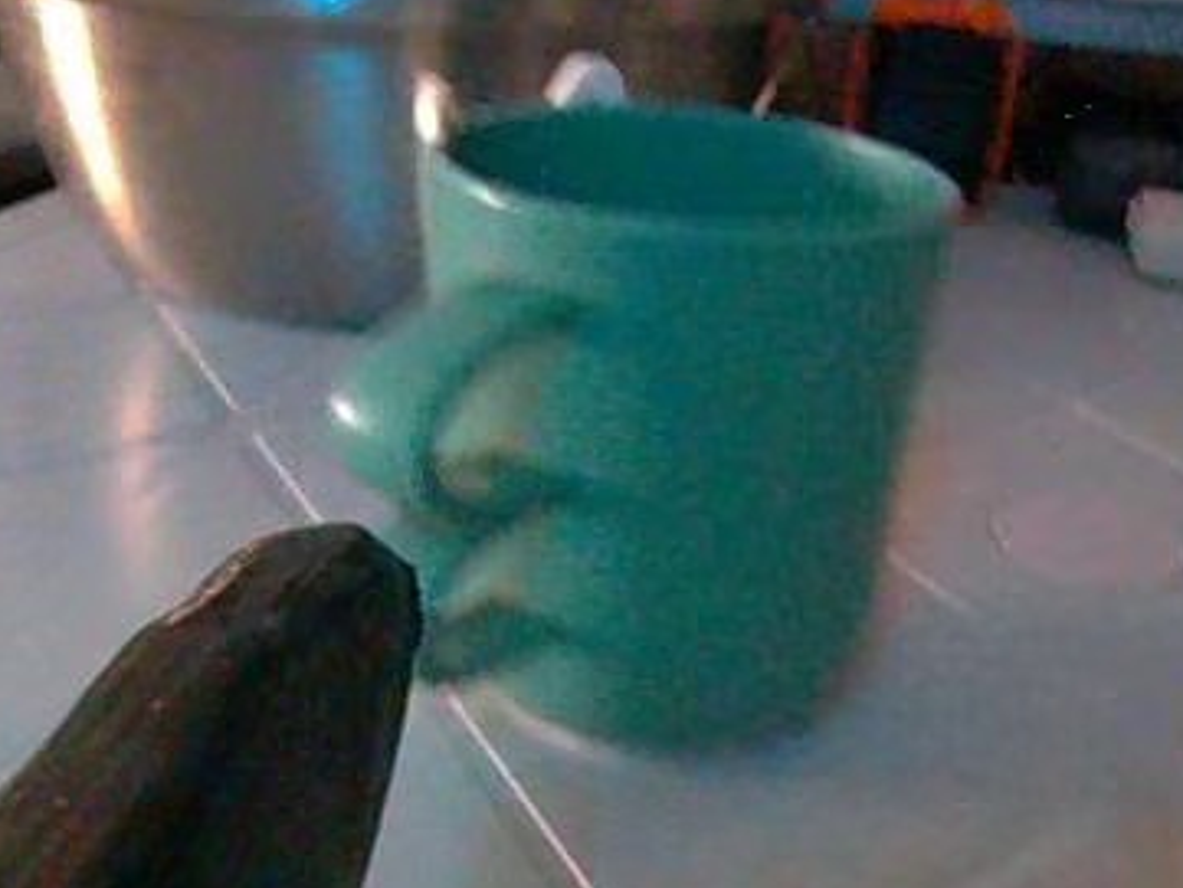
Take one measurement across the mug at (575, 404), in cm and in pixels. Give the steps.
Real size: about 7.9 cm
Edge pixels: (355, 357), (897, 473)
Apparent size = sqrt((897 - 355)^2 + (473 - 357)^2) = 554 px
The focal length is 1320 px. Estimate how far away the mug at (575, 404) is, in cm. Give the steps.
Depth = focal length * real size / apparent size = 1320 * 7.9 / 554 = 18.8 cm
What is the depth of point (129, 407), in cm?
32.3
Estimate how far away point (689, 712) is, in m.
0.201
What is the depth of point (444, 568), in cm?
17.9
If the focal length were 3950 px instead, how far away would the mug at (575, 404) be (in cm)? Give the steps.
Depth = focal length * real size / apparent size = 3950 * 7.9 / 554 = 56.3 cm
